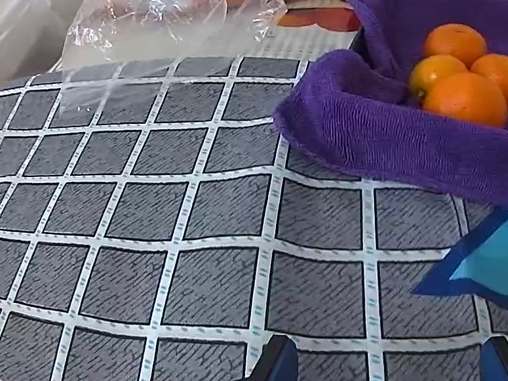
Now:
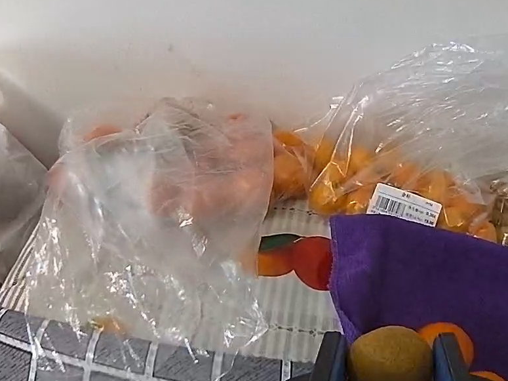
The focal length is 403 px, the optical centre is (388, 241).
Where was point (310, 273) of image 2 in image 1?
[331, 23]
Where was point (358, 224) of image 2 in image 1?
out of view
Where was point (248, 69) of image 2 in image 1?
out of view
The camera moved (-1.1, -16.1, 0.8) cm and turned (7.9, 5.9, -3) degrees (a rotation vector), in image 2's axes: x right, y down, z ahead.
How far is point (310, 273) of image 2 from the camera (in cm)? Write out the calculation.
In image 1: (331, 23)
Lens distortion: too large to triangulate
Estimated depth ≈ 30.0 cm
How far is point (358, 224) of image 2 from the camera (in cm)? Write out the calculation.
In image 1: out of view, so can't triangulate
Estimated depth ≈ 29.3 cm
